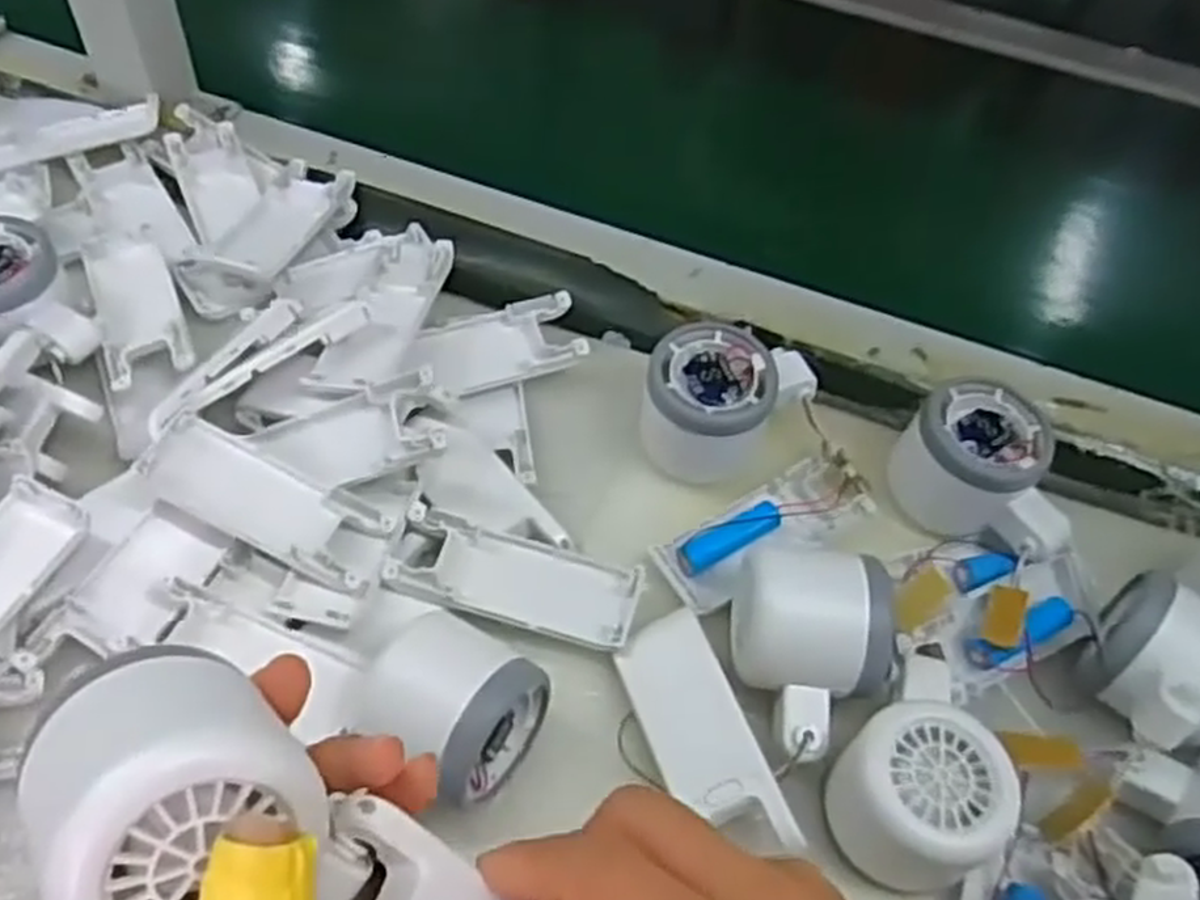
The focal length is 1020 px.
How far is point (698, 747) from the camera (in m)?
0.393
